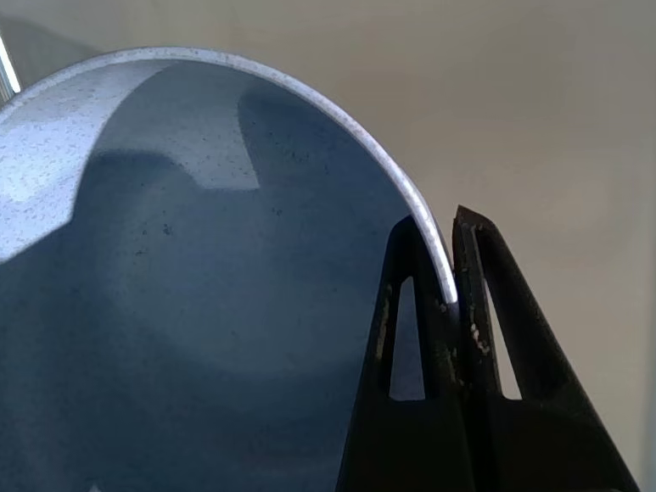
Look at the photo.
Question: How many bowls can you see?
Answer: There is one bowl.

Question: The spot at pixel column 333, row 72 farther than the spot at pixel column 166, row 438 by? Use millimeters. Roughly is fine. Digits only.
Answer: 48

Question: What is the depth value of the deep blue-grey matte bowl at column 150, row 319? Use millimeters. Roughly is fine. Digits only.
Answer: 183

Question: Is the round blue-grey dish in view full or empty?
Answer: It looks empty.

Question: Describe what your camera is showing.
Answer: Black gripper fingers are at the rim of a speckled blue-grey bowl, with a plain beige surface behind it and shadows falling across its inside.

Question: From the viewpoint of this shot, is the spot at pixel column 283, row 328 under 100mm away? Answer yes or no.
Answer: no

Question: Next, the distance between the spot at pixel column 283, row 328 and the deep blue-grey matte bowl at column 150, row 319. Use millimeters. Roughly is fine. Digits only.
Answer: 42

